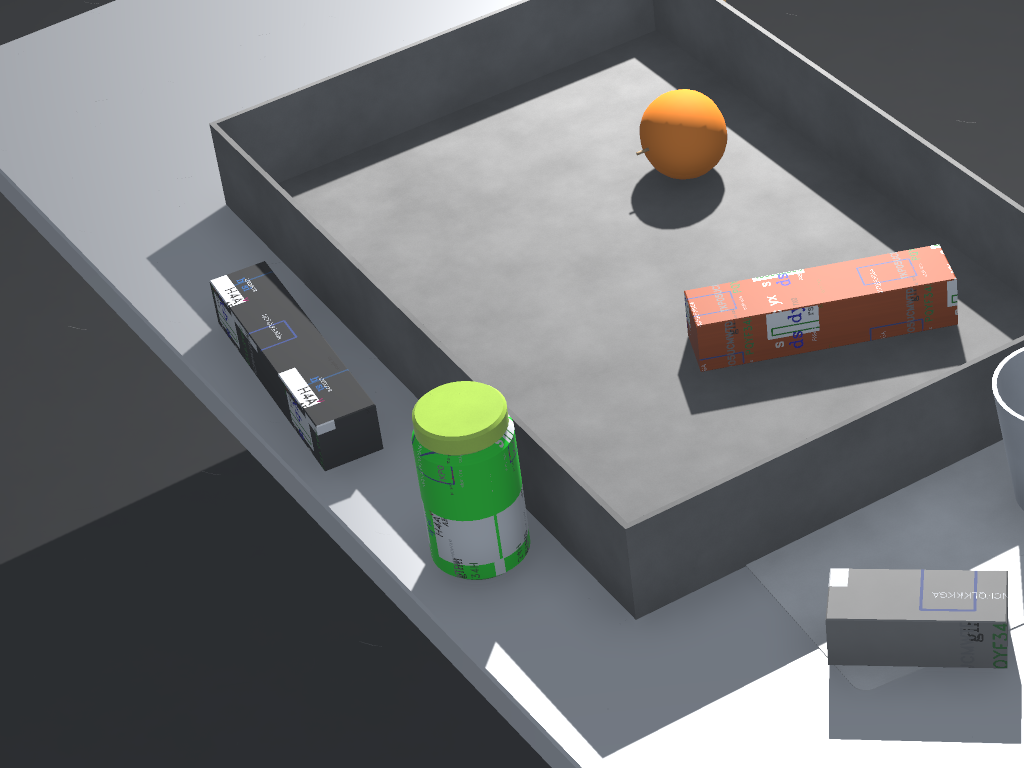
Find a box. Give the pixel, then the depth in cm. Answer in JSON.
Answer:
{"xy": [821, 307], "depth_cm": 195.0}

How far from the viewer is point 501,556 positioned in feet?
5.940

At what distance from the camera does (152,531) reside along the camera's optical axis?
113.42 inches

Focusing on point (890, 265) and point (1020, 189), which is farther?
point (1020, 189)

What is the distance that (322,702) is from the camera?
2.652 meters

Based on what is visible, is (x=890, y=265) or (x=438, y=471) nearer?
(x=438, y=471)

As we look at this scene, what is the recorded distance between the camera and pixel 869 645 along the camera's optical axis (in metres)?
1.710

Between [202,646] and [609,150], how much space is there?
780mm

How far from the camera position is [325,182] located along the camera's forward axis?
221.4cm

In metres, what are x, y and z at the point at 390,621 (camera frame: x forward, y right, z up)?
(2.732, -0.117, -0.229)

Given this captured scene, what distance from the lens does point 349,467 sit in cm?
193.3

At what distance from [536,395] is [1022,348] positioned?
1.147 ft

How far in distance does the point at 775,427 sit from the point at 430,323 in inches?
11.18

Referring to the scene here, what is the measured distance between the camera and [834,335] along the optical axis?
1966mm

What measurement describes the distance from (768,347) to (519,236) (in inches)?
9.88

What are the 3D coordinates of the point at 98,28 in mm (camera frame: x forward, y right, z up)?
(2455, -358, 308)

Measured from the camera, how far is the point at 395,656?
8.830ft

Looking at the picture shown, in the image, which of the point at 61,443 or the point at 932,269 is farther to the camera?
the point at 61,443
